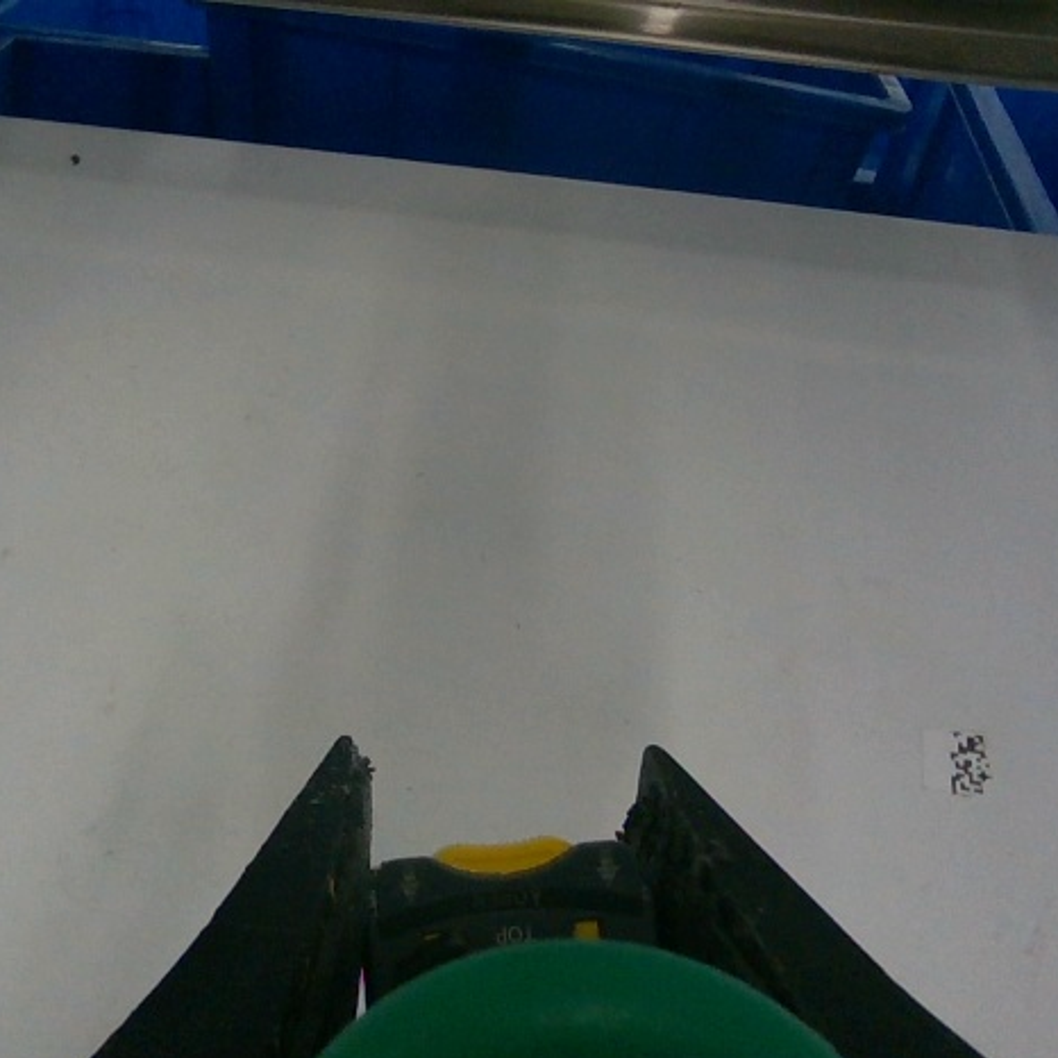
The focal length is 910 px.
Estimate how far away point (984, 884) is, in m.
0.229
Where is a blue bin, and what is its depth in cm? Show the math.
Location: (632, 114)
Opposite edges: (214, 68), (873, 142)
Apparent size = √((873 - 214)² + (142 - 68)²) = 663 px
True size ≈ 46.3 cm
Distance = focal length · true size / apparent size = 910 · 46.3 / 663 = 63.5 cm
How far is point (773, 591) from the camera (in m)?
0.274
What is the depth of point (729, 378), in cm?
32.1
